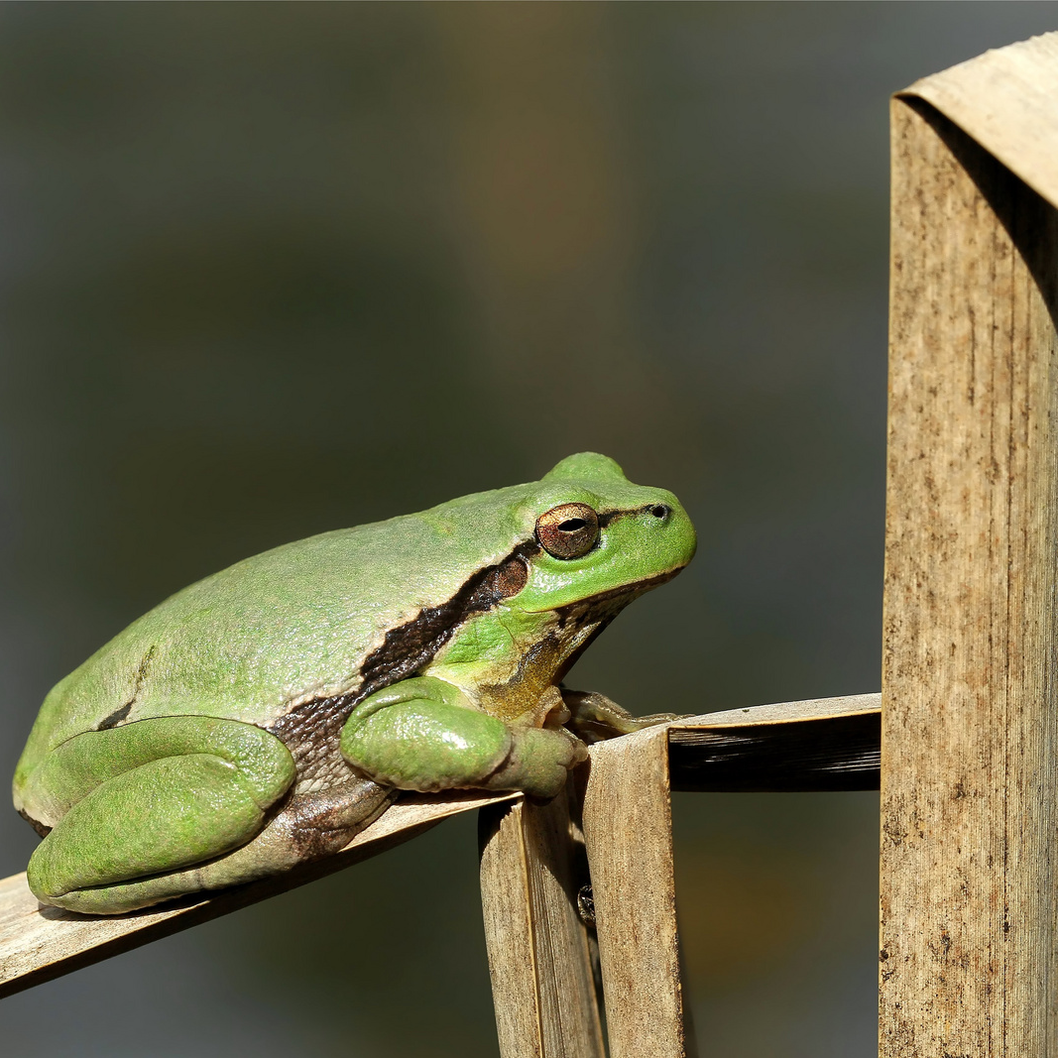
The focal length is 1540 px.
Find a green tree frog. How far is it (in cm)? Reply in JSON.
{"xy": [339, 689], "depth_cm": 8.5}
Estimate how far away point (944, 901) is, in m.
0.07
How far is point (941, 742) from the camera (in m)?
0.07
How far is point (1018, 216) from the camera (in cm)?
6.0
